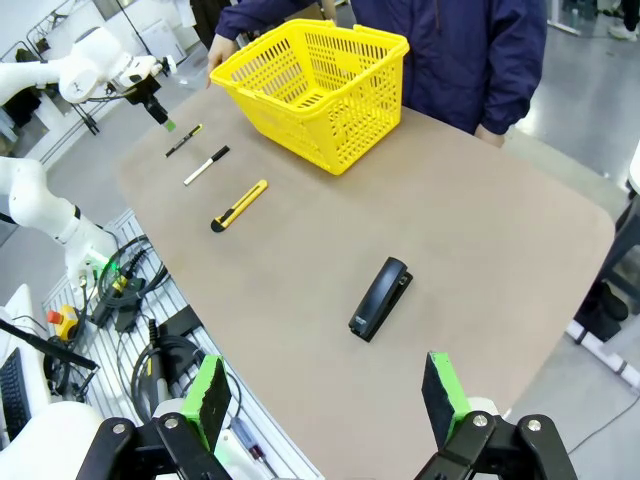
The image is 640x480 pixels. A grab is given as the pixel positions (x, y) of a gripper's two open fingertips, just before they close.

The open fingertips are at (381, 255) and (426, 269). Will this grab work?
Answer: No

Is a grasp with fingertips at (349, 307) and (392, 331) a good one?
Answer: Yes

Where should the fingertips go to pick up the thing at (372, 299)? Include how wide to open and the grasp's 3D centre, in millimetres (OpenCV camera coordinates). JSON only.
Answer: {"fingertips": [[356, 303], [406, 295]], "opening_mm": 72, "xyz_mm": [86, 71, 502]}

